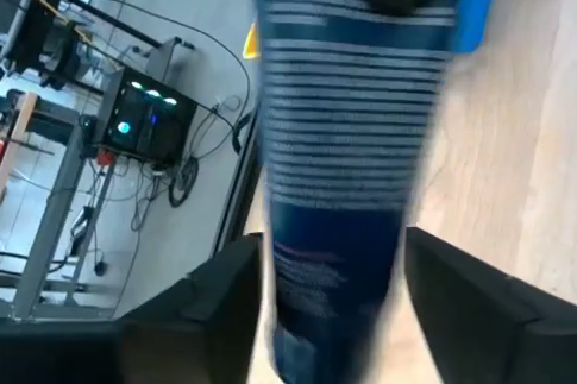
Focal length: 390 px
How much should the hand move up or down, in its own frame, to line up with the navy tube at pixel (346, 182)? 2.7 cm up
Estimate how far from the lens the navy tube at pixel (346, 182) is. 7.9 cm
